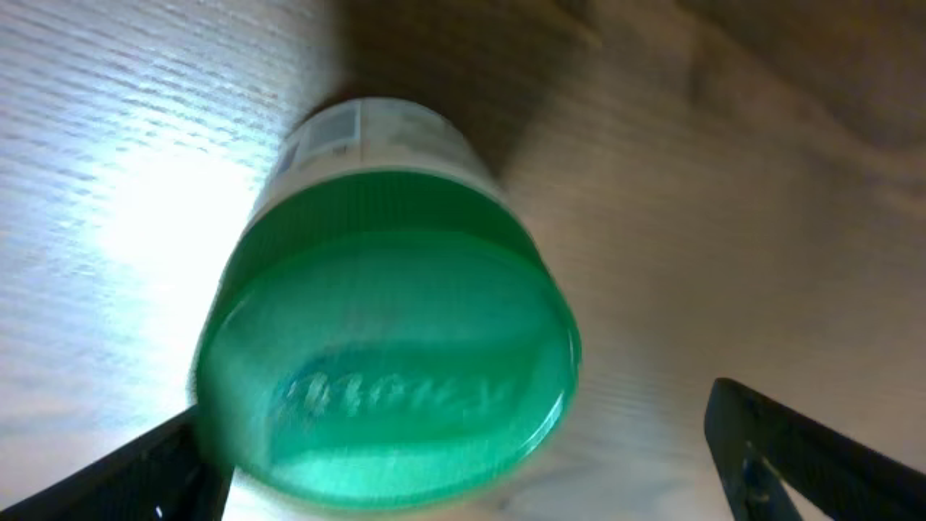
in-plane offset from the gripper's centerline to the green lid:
Left 1.1cm, then up 2.4cm
